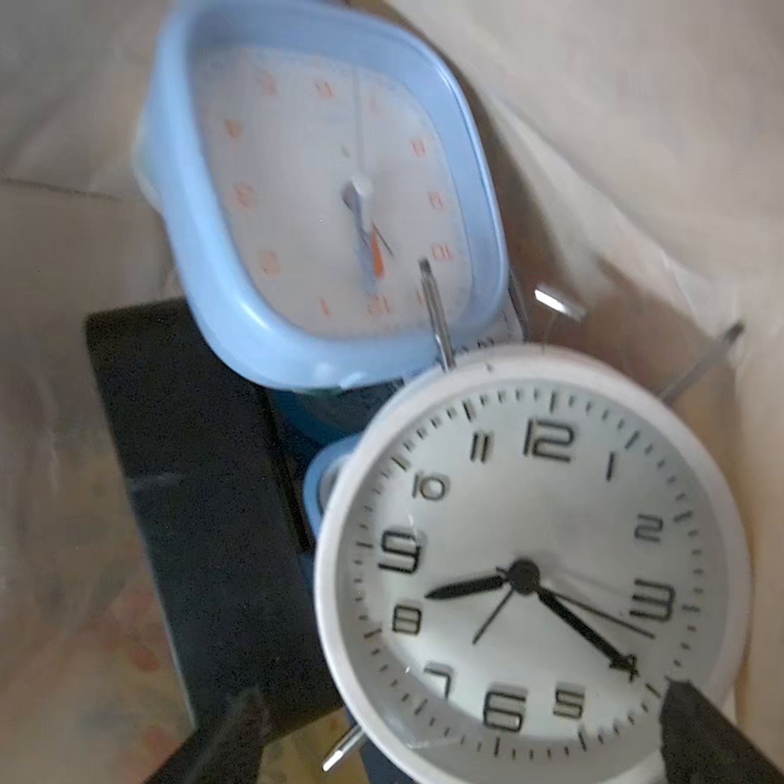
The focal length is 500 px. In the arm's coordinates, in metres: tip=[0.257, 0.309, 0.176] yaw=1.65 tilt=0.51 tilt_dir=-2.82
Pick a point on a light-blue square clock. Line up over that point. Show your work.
Light-blue square clock: at (328, 194)
Where the gripper would land: (471, 658)
Offset right in the picture: about -0.037 m
Offset up in the picture: about 0.111 m
Picture right, in the arm's axes = (cos(yaw), sin(yaw)) = (cos(1.65), sin(1.65)) = (-0.079, 0.997)
Picture up, in the arm's axes = (-sin(yaw), cos(yaw)) = (-0.997, -0.079)
Move = offset right * picture right + offset up * picture up = -0.037 * (-0.079, 0.997) + 0.111 * (-0.997, -0.079) = (-0.108, -0.046) m
Target = tip + move = (0.257, 0.309) + (-0.108, -0.046) = (0.149, 0.263) m
Distance to move = sqrt((-0.108)^2 + (-0.046)^2) = 0.117 m
Lined up before moving (within 0.02 m)? 0.117 >= 0.02, so no
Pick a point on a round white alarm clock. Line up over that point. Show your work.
Round white alarm clock: at (530, 580)
Where the gripper would land: (471, 658)
Offset right in the picture: about 0.015 m
Offset up in the picture: about 0.020 m
Picture right, in the arm's axes = (cos(yaw), sin(yaw)) = (cos(1.65), sin(1.65)) = (-0.079, 0.997)
Picture up, in the arm's axes = (-sin(yaw), cos(yaw)) = (-0.997, -0.079)
Move = offset right * picture right + offset up * picture up = 0.015 * (-0.079, 0.997) + 0.020 * (-0.997, -0.079) = (-0.021, 0.013) m
Target = tip + move = (0.257, 0.309) + (-0.021, 0.013) = (0.236, 0.322) m
Distance to move = sqrt((-0.021)^2 + 0.013^2) = 0.025 m
Lined up before moving (within 0.02 m)? 0.025 >= 0.02, so no
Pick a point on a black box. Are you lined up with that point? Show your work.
Black box: at (204, 497)
Where the gripper would land: (471, 658)
Offset right in the picture: about -0.088 m
Offset up in the picture: about 0.035 m
Picture right, in the arm's axes = (cos(yaw), sin(yaw)) = (cos(1.65), sin(1.65)) = (-0.079, 0.997)
Picture up, in the arm's axes = (-sin(yaw), cos(yaw)) = (-0.997, -0.079)
Move = offset right * picture right + offset up * picture up = -0.088 * (-0.079, 0.997) + 0.035 * (-0.997, -0.079) = (-0.028, -0.091) m
Target = tip + move = (0.257, 0.309) + (-0.028, -0.091) = (0.229, 0.218) m
Distance to move = sqrt((-0.028)^2 + (-0.091)^2) = 0.095 m
Lined up (within 0.02 m)? 0.095 >= 0.02, so no
